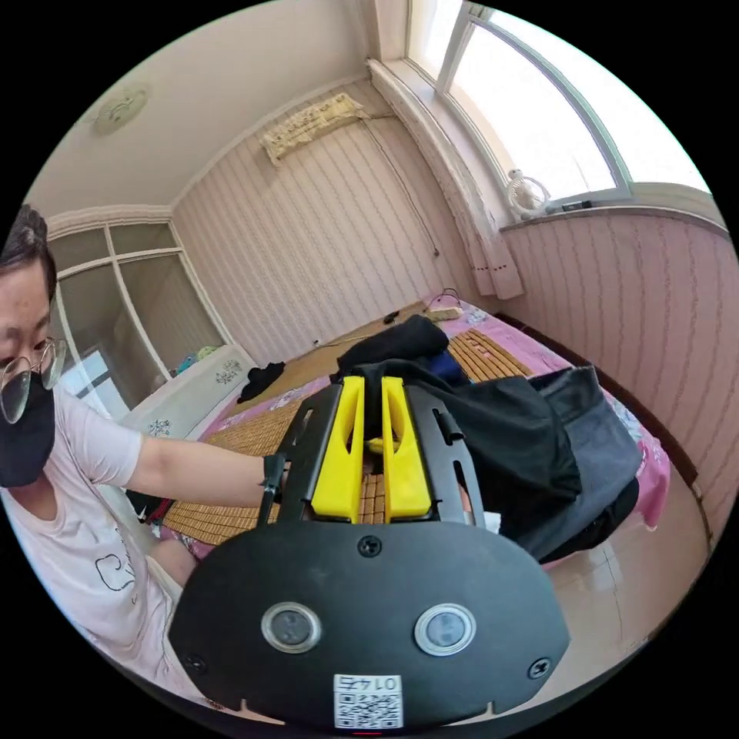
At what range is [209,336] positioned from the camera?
208.4cm

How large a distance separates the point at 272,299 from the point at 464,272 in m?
1.98

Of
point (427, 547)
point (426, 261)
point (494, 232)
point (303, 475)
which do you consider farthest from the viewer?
point (426, 261)

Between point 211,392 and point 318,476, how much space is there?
7.450ft

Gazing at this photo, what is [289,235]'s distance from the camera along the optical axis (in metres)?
1.74

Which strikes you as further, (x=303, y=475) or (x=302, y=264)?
(x=302, y=264)

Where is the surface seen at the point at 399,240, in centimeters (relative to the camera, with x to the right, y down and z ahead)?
(26.1, -125.8, 175.7)

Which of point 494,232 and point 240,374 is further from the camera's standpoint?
point 240,374

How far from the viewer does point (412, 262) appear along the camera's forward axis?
6.120ft

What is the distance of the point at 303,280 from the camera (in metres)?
1.99

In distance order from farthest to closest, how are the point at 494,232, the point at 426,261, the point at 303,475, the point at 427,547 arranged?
1. the point at 426,261
2. the point at 494,232
3. the point at 303,475
4. the point at 427,547

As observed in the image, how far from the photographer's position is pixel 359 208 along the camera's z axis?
63.27 inches

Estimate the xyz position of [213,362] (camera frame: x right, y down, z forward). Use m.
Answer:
(-1.603, -0.151, 1.864)

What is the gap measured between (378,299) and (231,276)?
163.0 cm

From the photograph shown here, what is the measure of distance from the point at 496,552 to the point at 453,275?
2255 mm

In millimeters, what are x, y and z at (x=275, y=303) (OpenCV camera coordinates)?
(-1027, -789, 2109)

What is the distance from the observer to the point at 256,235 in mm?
1712

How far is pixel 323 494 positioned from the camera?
62mm

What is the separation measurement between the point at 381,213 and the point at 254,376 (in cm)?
212.4

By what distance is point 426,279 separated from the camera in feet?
6.38

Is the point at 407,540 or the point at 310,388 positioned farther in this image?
the point at 310,388

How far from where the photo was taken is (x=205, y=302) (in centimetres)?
196.4

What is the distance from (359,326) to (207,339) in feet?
5.84
